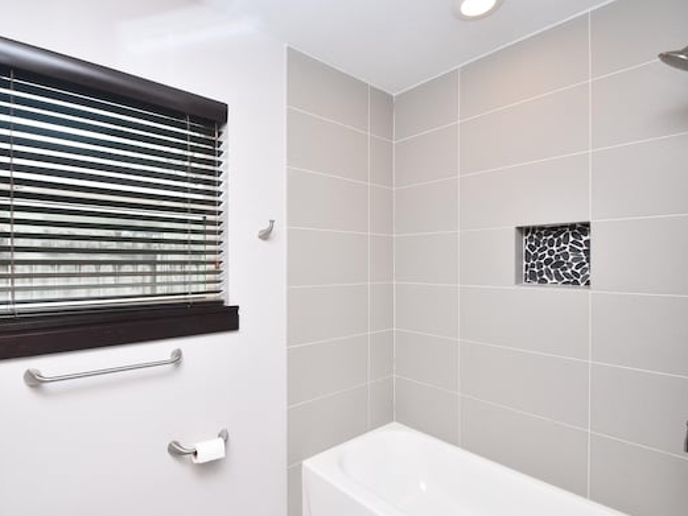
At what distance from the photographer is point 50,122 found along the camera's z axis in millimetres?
1149

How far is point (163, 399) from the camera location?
4.42 feet

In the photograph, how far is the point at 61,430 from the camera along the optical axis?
3.71ft

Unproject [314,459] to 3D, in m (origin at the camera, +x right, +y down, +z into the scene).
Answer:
(-0.14, 0.99, 1.79)

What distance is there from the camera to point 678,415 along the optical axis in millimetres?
1322

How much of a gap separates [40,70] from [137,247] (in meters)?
0.61

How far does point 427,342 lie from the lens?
2.06 metres

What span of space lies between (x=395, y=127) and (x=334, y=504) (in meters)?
2.01

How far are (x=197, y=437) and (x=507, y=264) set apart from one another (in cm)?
154

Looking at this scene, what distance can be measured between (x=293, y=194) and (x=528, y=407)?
57.2 inches

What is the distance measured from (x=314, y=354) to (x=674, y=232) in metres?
1.51

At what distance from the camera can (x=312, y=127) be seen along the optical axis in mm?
1826

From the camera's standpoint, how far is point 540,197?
1.64m

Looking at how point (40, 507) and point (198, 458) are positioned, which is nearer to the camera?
point (40, 507)

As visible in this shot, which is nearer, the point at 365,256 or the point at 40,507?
the point at 40,507

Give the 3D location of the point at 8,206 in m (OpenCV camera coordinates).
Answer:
(-1.01, -0.15, 1.07)

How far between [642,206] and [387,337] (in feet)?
4.40

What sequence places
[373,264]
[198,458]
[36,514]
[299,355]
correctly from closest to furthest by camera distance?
[36,514], [198,458], [299,355], [373,264]

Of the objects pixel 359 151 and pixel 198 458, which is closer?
pixel 198 458

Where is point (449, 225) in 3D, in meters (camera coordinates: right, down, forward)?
(0.56, -0.17, 1.96)

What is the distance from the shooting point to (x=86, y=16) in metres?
1.19

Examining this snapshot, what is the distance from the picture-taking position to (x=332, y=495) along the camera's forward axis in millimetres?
1610

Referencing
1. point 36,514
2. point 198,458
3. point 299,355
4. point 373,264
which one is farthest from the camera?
point 373,264
